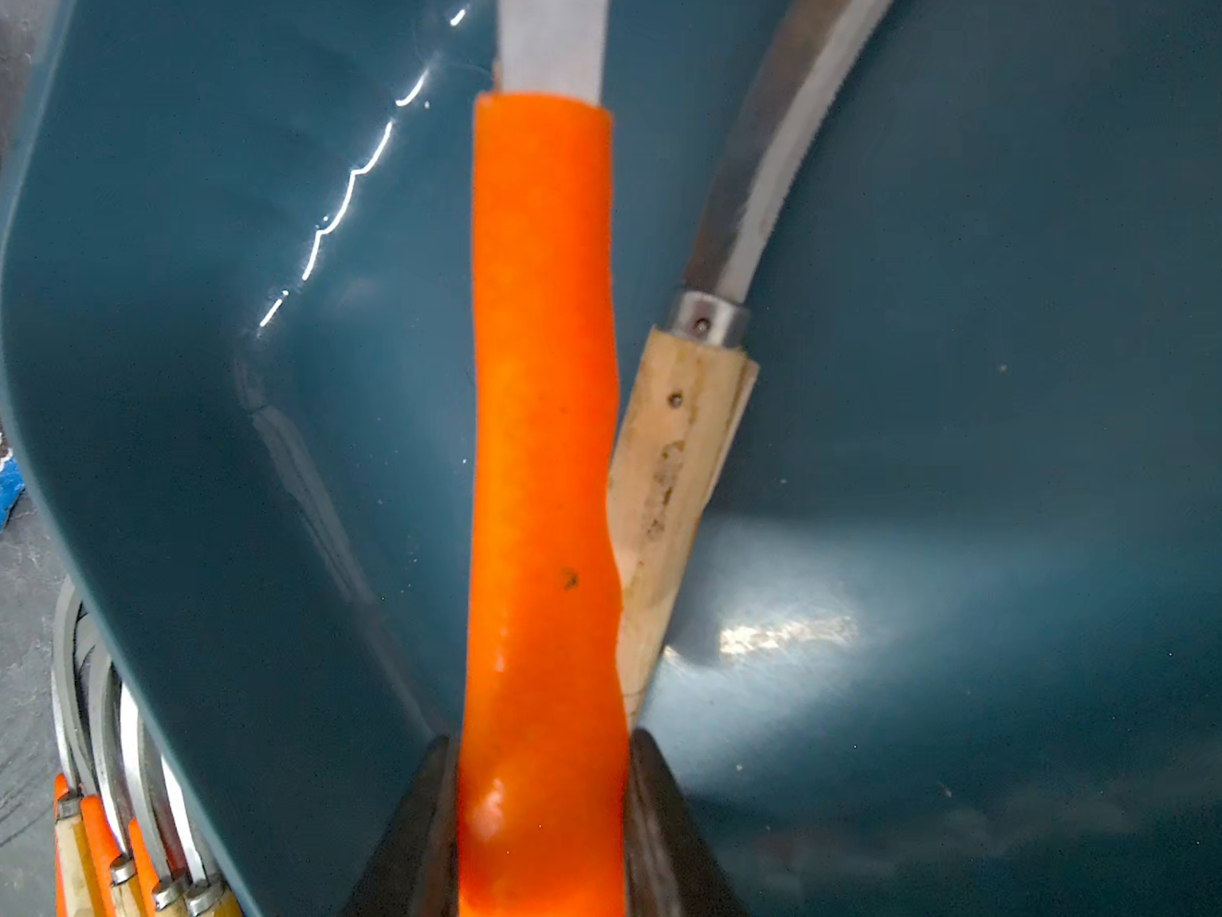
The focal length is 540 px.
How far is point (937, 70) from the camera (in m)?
0.097
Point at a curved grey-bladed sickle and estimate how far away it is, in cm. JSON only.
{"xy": [833, 14], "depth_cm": 9.2}
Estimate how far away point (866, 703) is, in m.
0.124
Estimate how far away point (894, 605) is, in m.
0.117
